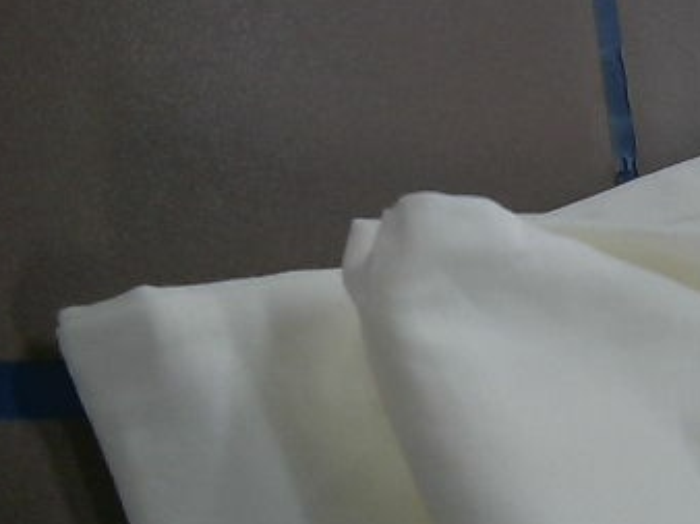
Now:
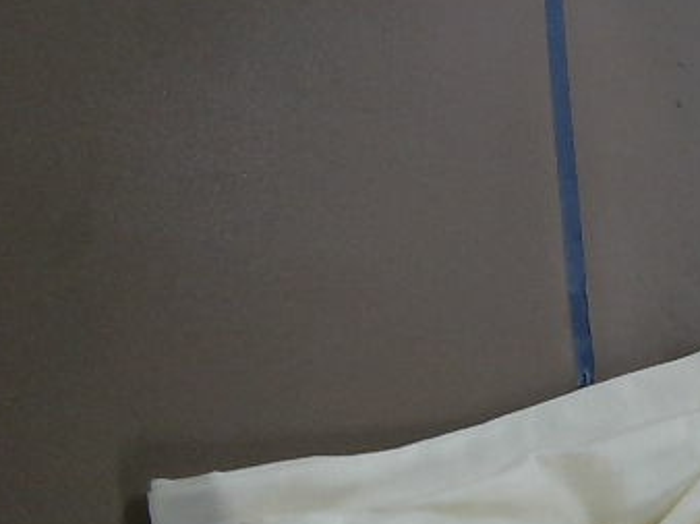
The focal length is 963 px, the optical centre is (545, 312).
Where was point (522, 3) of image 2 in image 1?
out of view
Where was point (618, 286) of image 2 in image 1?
[661, 57]
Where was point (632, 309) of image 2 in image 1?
[680, 87]
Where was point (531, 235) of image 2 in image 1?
out of view
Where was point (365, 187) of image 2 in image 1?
out of view
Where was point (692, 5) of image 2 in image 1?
out of view
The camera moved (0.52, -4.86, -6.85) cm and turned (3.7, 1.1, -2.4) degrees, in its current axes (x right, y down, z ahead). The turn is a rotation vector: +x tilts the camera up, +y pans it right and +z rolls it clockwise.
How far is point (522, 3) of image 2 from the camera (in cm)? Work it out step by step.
Same point in image 1: out of view, so can't triangulate
Depth ≈ 36.8 cm
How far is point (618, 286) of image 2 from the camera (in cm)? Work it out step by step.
Same point in image 1: (661, 57)
Lens distortion: small
Corrected for the turn = (661, 57) rotated by (-3.7, -1.1, 2.4) degrees = (650, 128)
Shift in y = 128 − 286 = -158 px
Pixels from centre = 128 − 312 = -184 px
Depth = (focal length × move down − pixels from centre × move ahead) ÷ shift = (963 × (-4.86) − (-184) × (-6.85)) ÷ (-158) = (-4680.18 − 1260.4) ÷ (-158) = -5940.58 ÷ (-158) = 37.6 cm
